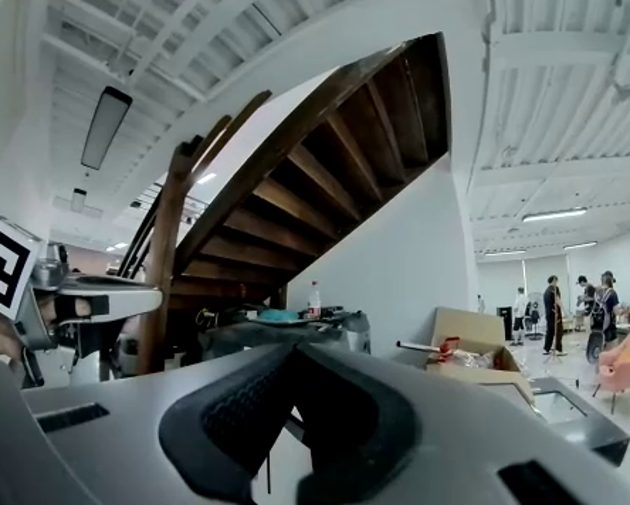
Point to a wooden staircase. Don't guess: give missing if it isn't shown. (318, 153)
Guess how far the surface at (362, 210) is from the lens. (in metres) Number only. 2.02
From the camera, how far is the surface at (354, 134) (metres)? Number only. 1.27
